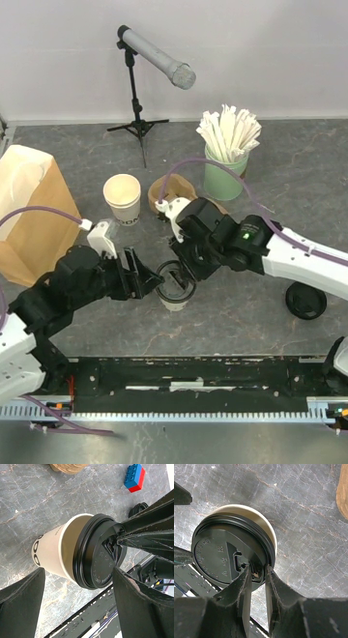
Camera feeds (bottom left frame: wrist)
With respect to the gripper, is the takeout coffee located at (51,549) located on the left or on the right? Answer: left
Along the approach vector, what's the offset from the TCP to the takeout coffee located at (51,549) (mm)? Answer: 38 millimetres
